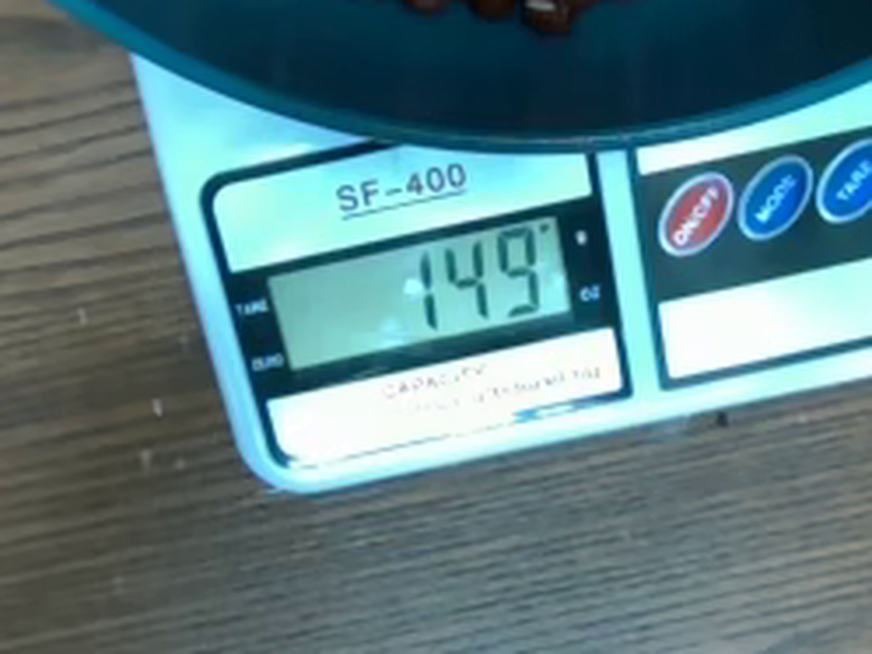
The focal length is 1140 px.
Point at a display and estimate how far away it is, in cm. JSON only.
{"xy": [474, 281], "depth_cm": 20.5}
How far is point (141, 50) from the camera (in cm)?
11.4
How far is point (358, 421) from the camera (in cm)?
21.3
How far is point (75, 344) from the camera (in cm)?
22.3
